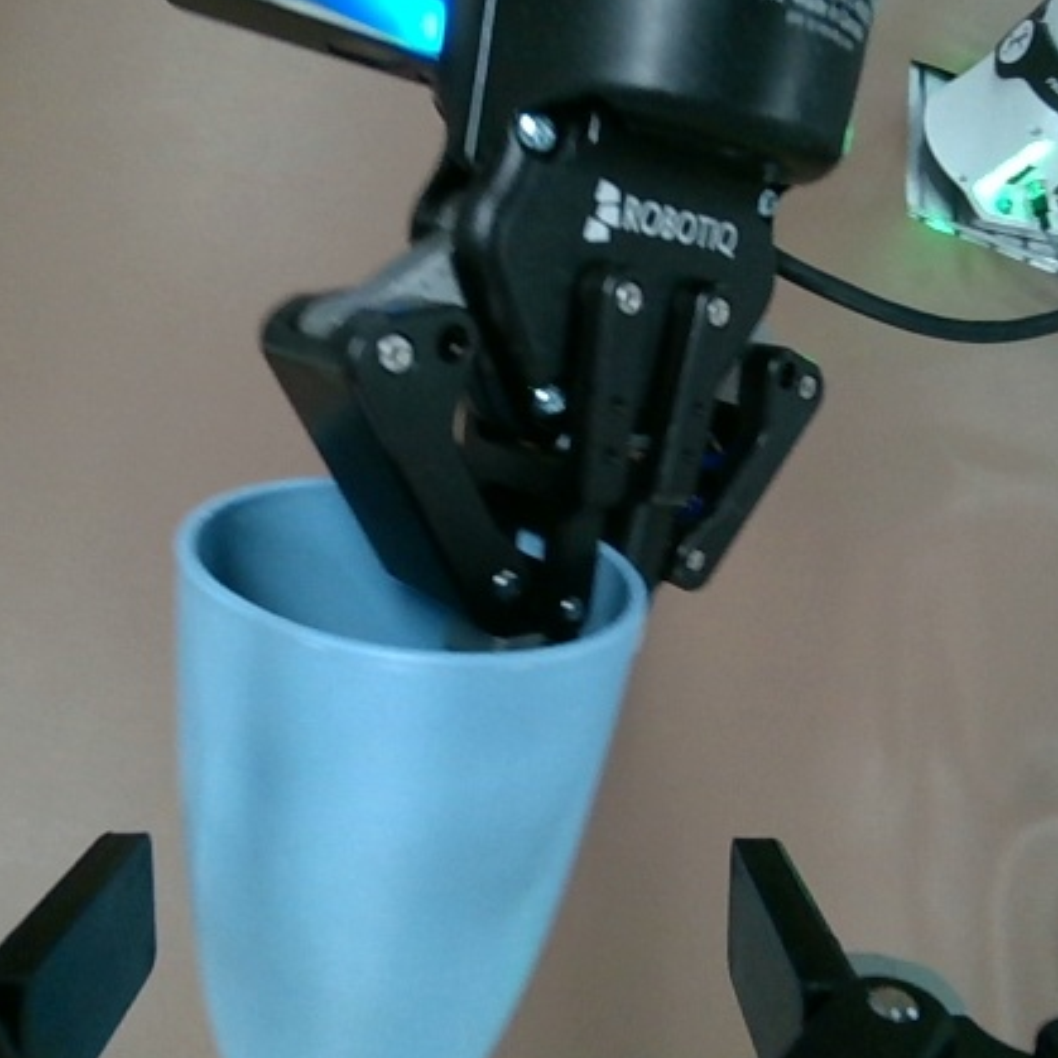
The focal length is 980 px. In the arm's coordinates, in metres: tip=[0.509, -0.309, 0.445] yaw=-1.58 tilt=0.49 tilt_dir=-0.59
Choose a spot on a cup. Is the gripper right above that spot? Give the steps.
Cup: at (387, 806)
Spot straight below the gripper: (446, 855)
Offset right in the image ≈ -0.012 m
Offset up in the image ≈ 0.008 m
Image right, in the arm's axes = (cos(yaw), sin(yaw)) = (cos(-1.58), sin(-1.58)) = (-0.009, -1.000)
Image up, in the arm's axes = (-sin(yaw), cos(yaw)) = (1.000, -0.009)
Move = offset right × image right + offset up × image up = -0.012 × (-0.009, -1.000) + 0.008 × (1.000, -0.009) = (0.008, 0.012) m
Target = tip + move = (0.509, -0.309) + (0.008, 0.012) = (0.517, -0.297) m
Length of the move = √(0.008² + 0.012²) = 0.014 m
Lined up (within 0.02 m)? 0.014 < 0.02, so yes
